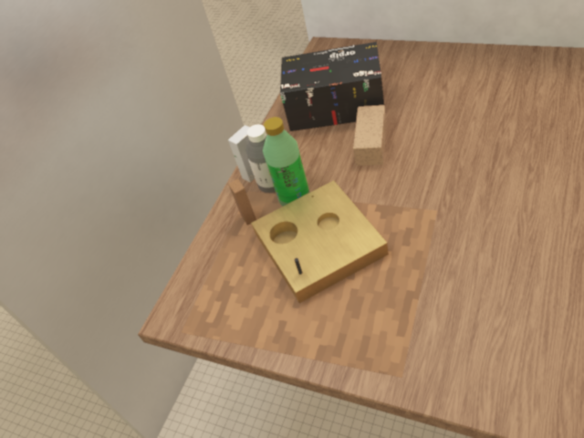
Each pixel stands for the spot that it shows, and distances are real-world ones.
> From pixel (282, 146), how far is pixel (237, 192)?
Approximately 10.8cm
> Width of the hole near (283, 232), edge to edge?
Approximately 4.8cm
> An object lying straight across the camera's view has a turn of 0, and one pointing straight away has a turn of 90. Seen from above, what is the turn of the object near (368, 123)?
Approximately 81 degrees
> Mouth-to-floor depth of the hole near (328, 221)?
Approximately 1.3cm
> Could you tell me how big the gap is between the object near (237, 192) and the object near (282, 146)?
Approximately 5.1cm
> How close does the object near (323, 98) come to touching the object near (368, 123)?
Approximately 0.8cm
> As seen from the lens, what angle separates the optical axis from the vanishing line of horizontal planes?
Approximately 48 degrees
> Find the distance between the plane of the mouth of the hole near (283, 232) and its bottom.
Approximately 2.6cm
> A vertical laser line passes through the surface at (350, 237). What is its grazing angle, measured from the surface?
Approximately 90 degrees
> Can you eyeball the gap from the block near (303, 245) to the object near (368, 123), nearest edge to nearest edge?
Approximately 7.0cm
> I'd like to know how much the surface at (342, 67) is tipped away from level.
Approximately 0 degrees
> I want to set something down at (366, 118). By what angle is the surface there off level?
Approximately 0 degrees
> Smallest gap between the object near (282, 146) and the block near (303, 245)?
Approximately 0.8cm
